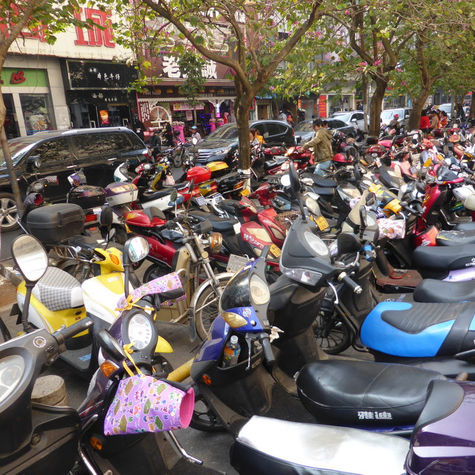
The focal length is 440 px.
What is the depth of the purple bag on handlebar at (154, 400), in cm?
158.0
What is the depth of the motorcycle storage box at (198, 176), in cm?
652.0
